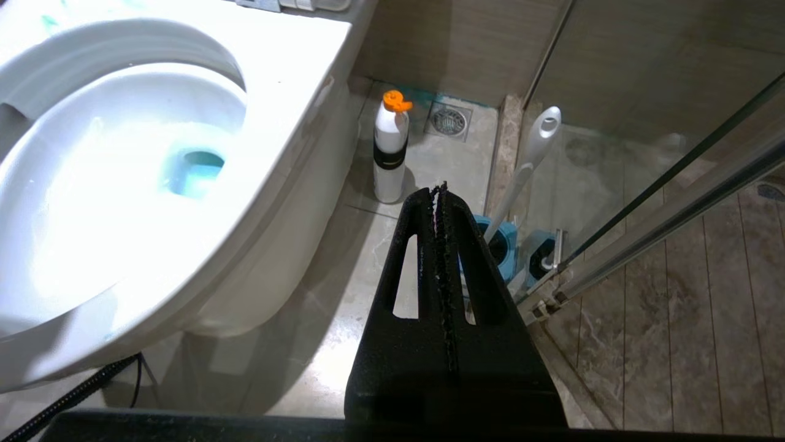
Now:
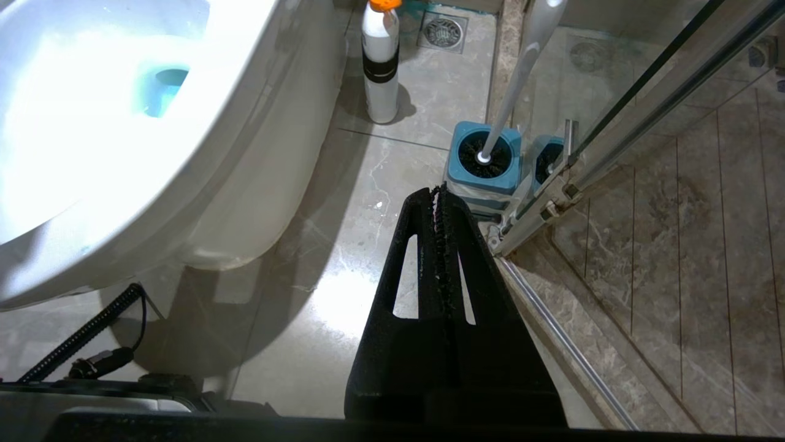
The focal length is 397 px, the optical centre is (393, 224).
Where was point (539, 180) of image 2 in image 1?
[534, 275]
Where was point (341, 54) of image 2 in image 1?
[353, 136]
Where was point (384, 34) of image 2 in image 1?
[395, 130]
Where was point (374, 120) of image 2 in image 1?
[380, 200]
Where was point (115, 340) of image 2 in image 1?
[105, 404]
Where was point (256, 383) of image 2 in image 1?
out of view
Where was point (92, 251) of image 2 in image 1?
[118, 336]
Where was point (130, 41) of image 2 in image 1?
[166, 126]
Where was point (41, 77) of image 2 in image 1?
[83, 155]
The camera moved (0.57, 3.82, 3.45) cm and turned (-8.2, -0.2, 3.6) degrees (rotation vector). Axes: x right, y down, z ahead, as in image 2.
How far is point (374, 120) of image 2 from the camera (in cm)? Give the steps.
Match in image 1: (380, 200)
Lens distortion: small
With the camera's turn undone = (380, 200) rotated by (8.2, 0.2, -3.6) degrees = (378, 143)
Shift in y = 143 - 120 = 23 px
Pixels from centre = 143 - 224 = -81 px
Depth = (focal length * move down - pixels from centre * move ahead) / shift = (397 * 3.82 - (-81) * 3.45) / 23 = (1516.54 - (-279.45)) / 23 = 1795.99 / 23 = 78.1 cm
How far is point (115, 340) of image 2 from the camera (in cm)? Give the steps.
Match in image 1: (105, 404)
Lens distortion: small
With the camera's turn undone = (105, 404) rotated by (8.2, 0.2, -3.6) degrees = (132, 355)
Shift in x = 132 - 115 = 17 px
Pixels from centre = 132 - 393 = -261 px
Depth = (focal length * move right - pixels from centre * move ahead) / shift = (397 * 0.57 - (-261) * 3.45) / 17 = (226.29 - (-900.45)) / 17 = 1126.74 / 17 = 66.3 cm
